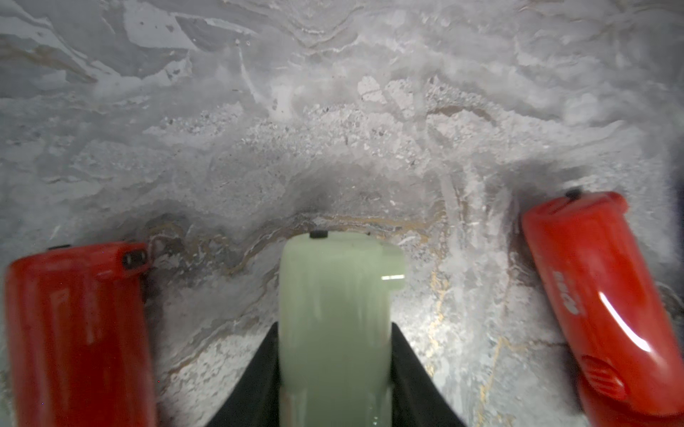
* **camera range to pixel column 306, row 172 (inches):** 5
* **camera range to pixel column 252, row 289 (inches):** 5
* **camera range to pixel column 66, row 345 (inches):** 3
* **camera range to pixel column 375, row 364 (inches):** 3
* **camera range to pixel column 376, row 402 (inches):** 3
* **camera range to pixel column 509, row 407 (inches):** 5
